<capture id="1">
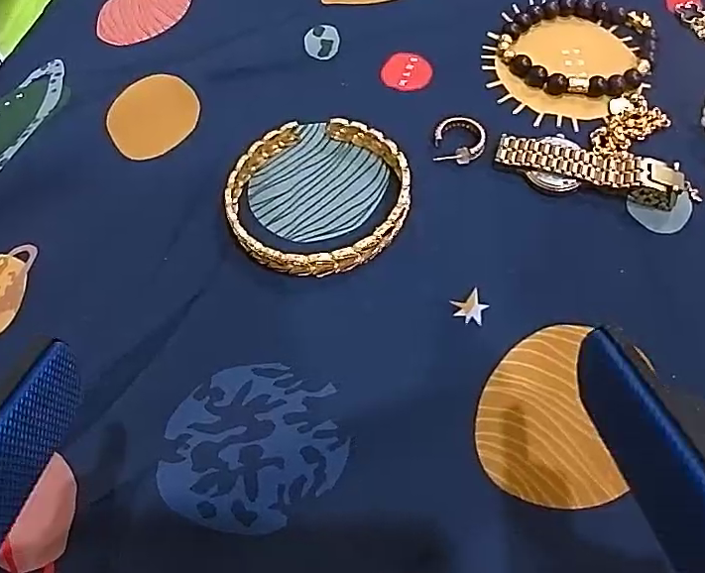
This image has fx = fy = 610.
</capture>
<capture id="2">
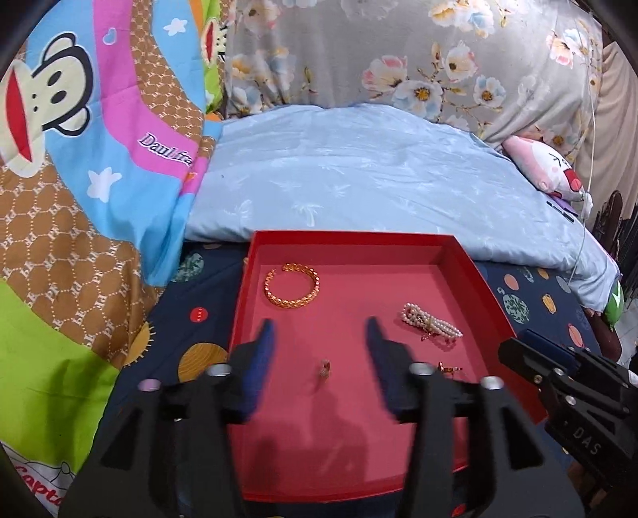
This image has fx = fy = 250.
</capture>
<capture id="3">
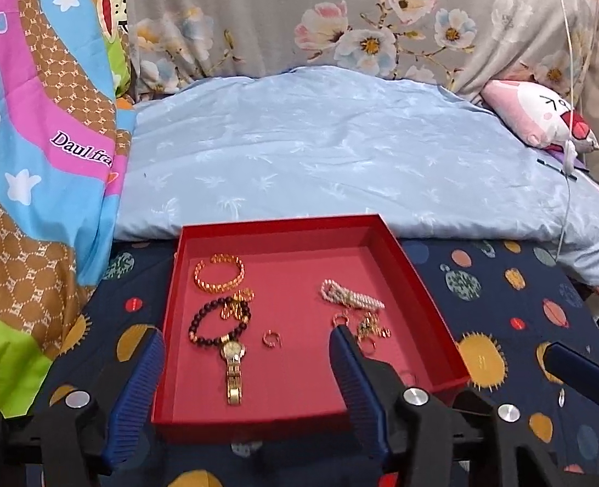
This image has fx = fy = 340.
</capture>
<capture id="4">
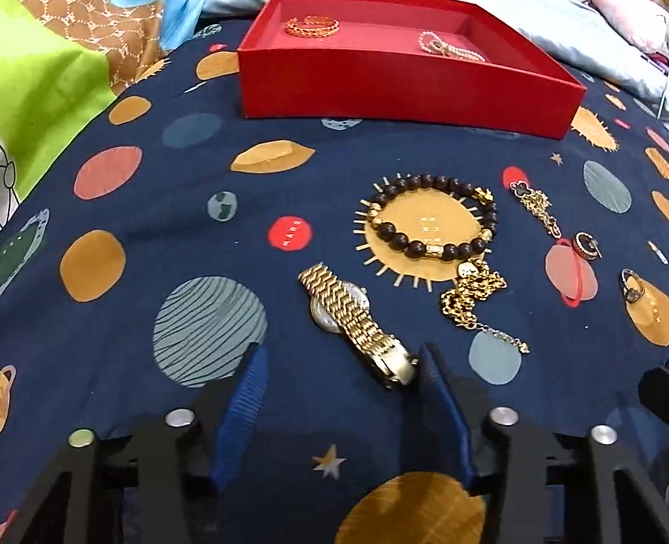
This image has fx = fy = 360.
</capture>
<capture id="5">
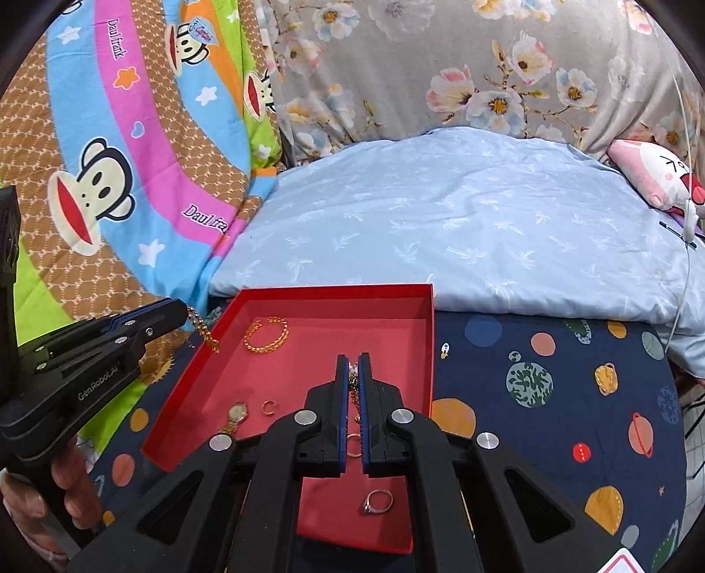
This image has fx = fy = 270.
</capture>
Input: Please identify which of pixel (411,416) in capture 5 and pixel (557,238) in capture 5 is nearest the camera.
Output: pixel (411,416) in capture 5
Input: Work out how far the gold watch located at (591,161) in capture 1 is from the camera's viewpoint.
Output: around 187 mm
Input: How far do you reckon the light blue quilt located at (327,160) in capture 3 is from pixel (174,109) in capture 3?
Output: around 490 mm
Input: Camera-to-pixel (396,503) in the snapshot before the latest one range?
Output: around 98 mm
